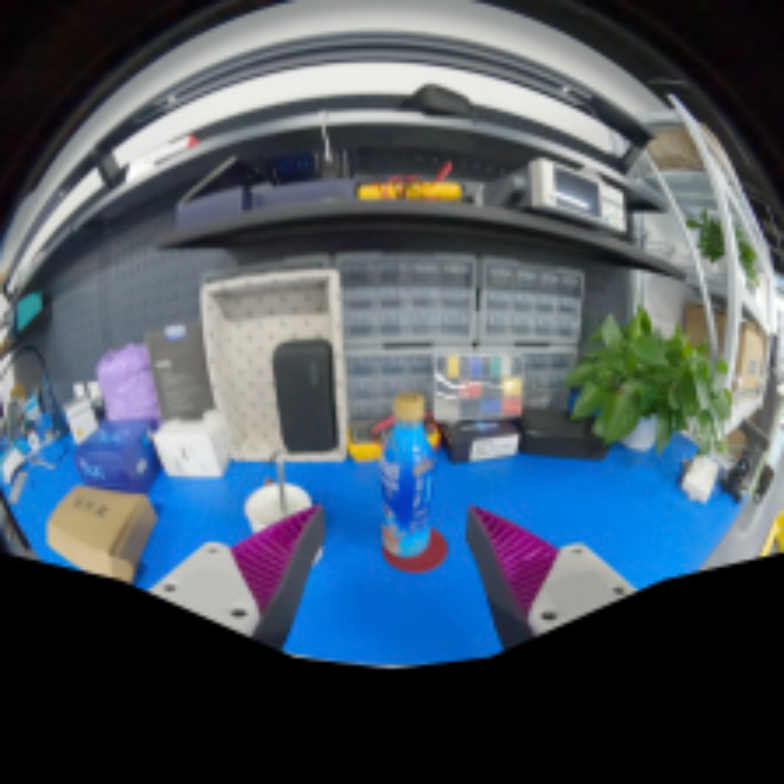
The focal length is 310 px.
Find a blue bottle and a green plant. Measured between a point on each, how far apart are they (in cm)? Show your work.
Blue bottle: pixel (407, 463), depth ≈ 30.5 cm
Green plant: pixel (635, 372), depth ≈ 50.1 cm
Gap in the image plane ≈ 51.7 cm
Depth gap = 50.1 - 30.5 = 19.6 cm
Total distance = √(gap in the image plane² + depth gap²) = √(51.7² + 19.6²) = 55.3 cm
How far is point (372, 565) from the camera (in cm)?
35.3
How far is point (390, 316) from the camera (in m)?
0.592
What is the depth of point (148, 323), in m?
0.668
